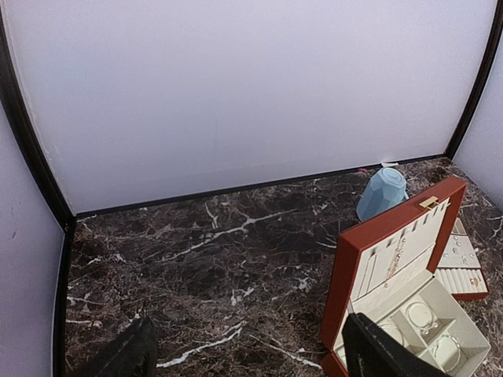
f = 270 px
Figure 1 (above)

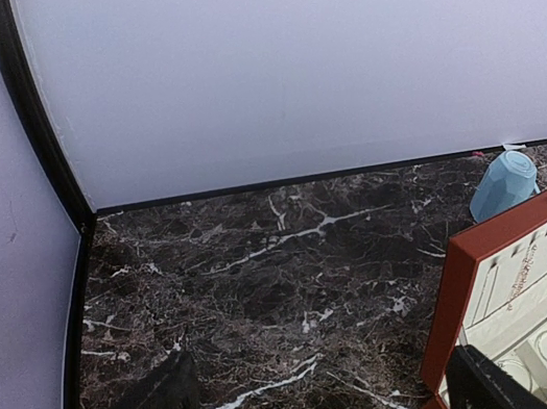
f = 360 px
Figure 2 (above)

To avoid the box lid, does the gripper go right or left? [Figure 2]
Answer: left
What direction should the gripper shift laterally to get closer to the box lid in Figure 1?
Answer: right
